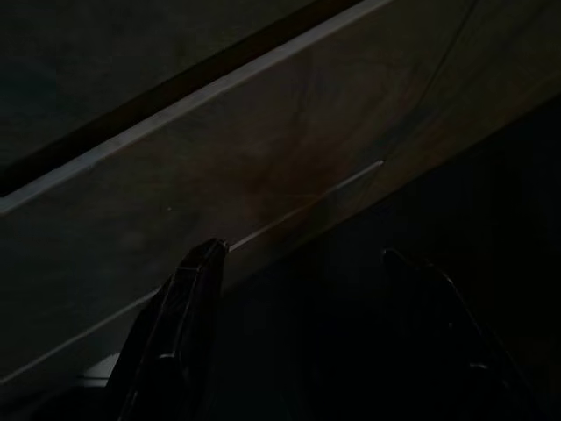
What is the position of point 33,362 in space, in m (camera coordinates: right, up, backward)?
(-0.279, -0.174, -0.395)

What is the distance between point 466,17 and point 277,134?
0.452 ft

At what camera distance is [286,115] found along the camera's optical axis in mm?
210

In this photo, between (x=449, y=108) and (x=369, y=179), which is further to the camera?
(x=369, y=179)

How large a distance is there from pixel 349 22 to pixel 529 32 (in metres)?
0.224

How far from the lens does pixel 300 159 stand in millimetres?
282

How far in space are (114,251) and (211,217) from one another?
0.077m

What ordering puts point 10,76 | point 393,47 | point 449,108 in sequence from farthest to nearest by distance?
point 449,108 > point 393,47 > point 10,76

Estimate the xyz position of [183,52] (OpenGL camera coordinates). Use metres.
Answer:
(-0.037, 0.058, -0.131)

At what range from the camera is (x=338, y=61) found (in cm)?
18.9

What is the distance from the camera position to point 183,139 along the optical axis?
175 mm

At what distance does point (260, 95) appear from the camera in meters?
0.177

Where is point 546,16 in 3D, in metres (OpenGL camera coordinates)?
(0.209, 0.151, -0.279)

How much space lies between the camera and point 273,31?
5.75 inches

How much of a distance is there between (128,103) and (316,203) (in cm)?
32.5

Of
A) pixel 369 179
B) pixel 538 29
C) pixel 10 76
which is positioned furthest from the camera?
pixel 369 179

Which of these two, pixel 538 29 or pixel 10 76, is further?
pixel 538 29

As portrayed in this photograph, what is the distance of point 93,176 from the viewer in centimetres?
16.4

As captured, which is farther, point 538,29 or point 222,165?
point 538,29

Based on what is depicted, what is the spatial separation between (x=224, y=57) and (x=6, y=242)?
0.137 meters

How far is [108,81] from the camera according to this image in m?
0.125

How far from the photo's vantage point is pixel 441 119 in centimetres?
40.3

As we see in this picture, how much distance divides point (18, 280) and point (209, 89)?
16.9cm
